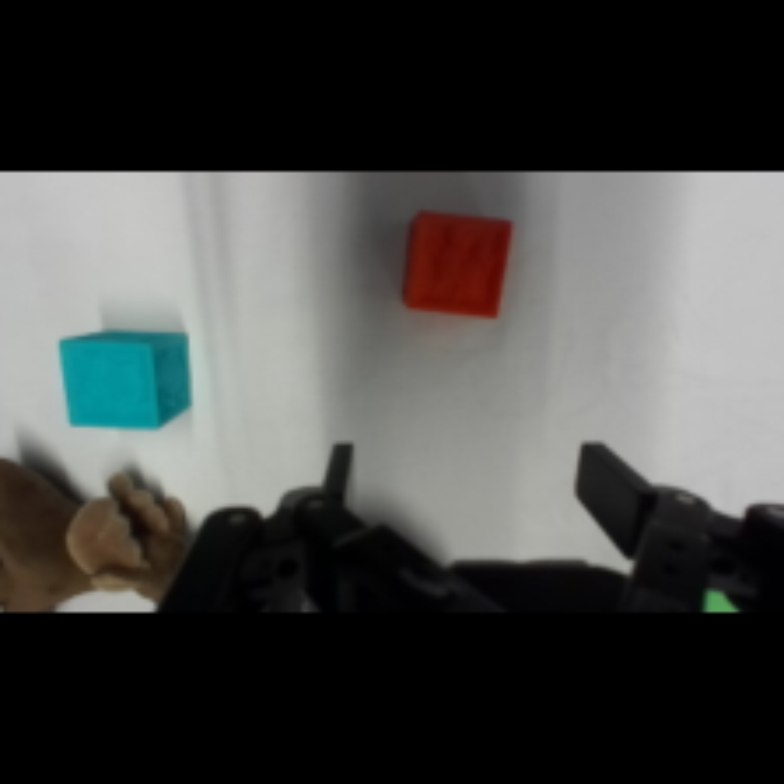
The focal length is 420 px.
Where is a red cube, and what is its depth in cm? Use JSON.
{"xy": [456, 264], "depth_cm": 24.9}
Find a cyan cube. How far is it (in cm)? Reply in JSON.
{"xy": [124, 379], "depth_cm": 26.4}
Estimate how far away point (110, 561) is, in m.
0.289
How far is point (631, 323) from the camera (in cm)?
30.8
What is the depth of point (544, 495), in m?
0.339
